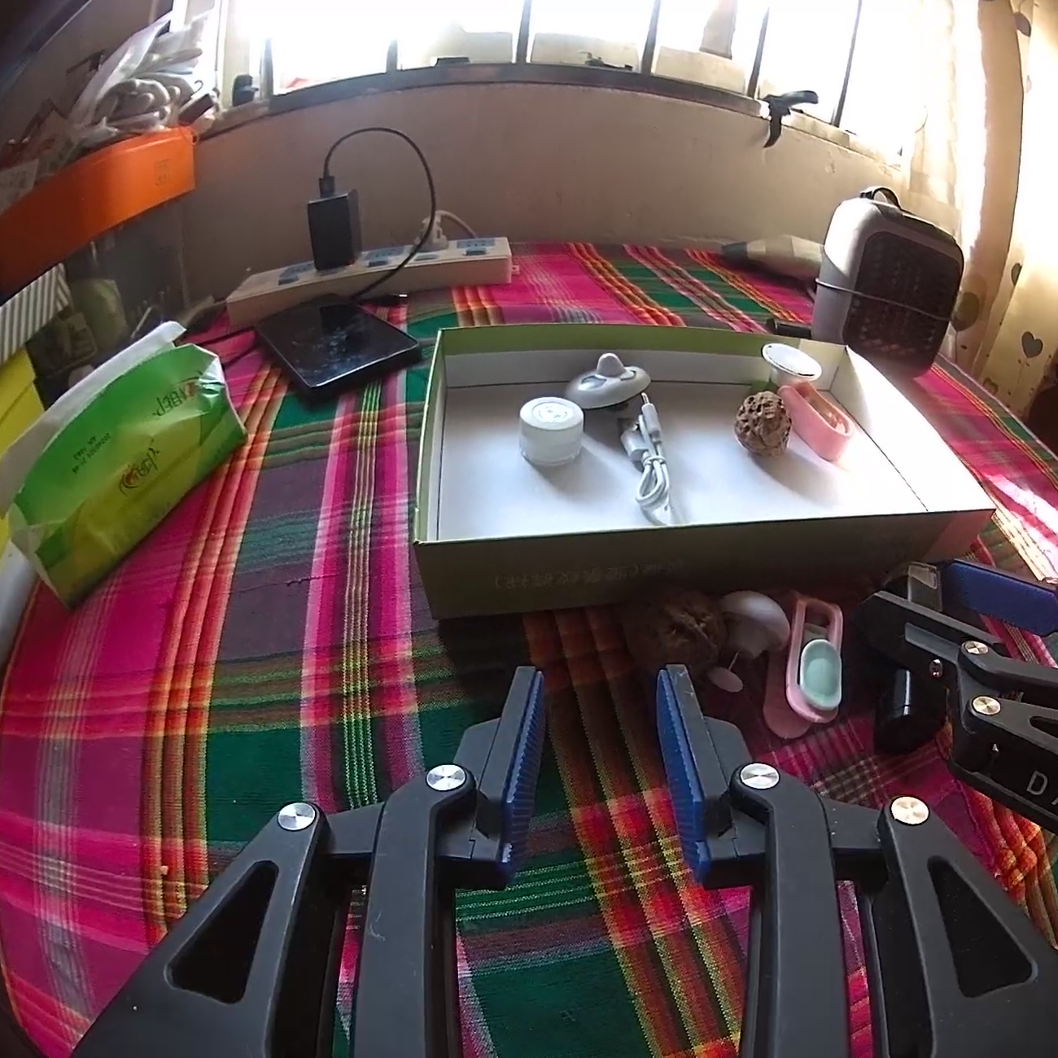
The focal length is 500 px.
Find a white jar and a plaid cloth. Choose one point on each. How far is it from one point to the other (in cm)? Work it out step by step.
White jar: at (550, 430), depth ≈ 19.6 cm
Plaid cloth: at (233, 691), depth ≈ 12.9 cm
Offset in the image plane ≈ 13.8 cm
Depth offset = 19.6 − 12.9 = 6.7 cm
Straight-line distance = √(offset in the image plane² + depth offset²) = √(13.8² + 6.7²) = 15.3 cm
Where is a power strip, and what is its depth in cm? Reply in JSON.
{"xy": [370, 273], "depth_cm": 32.7}
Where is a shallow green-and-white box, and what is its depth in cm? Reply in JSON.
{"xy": [682, 561], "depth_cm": 15.5}
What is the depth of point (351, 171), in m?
0.364
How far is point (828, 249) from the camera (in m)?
0.278
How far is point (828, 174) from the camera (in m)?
0.478
